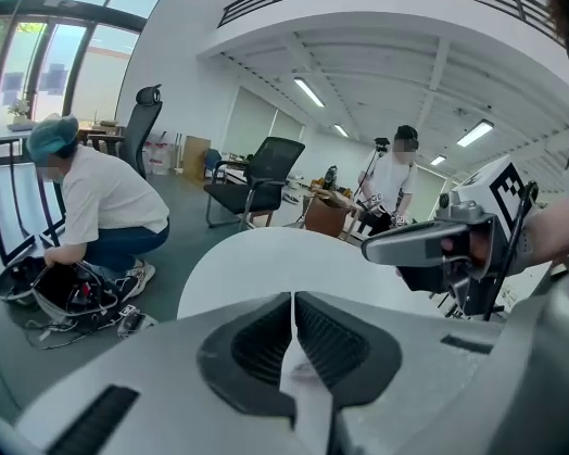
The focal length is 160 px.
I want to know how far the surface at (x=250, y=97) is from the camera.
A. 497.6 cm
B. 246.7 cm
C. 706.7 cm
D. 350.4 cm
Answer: D. 350.4 cm
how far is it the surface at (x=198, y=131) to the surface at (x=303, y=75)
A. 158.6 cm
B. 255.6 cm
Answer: B. 255.6 cm
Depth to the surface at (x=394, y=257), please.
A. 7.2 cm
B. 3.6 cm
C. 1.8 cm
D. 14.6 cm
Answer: D. 14.6 cm
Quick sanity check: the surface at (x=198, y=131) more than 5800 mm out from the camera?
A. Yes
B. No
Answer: B. No
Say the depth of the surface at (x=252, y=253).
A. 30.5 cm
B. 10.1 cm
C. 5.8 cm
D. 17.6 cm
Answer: A. 30.5 cm
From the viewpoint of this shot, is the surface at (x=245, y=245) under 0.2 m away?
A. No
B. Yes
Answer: A. No
